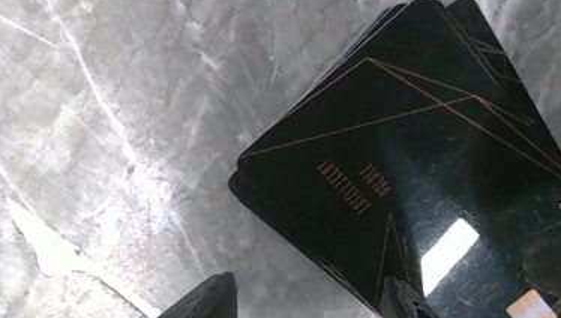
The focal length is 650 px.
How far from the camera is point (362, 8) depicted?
0.458 ft

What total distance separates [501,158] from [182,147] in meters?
0.07

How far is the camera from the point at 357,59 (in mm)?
138

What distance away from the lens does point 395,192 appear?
0.14m

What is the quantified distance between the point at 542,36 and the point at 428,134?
33 millimetres

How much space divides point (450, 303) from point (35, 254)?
9.9 centimetres

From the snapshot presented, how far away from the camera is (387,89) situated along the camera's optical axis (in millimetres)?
138

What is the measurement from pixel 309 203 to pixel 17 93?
0.07 m

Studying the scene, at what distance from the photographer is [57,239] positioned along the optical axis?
15.4cm

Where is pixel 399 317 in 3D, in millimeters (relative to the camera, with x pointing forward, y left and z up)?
(111, -21, -28)

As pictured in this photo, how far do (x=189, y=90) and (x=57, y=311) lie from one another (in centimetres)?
6.4

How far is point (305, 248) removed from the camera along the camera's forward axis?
150mm

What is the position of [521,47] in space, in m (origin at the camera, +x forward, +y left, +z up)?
(0.141, -0.053, 0.024)

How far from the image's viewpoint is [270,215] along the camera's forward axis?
148mm

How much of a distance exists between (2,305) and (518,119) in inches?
5.06

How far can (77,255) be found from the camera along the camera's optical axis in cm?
15.6

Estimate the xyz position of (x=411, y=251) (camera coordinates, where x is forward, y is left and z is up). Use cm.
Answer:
(14.8, -3.1, -2.2)

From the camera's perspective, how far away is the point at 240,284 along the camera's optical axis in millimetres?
157
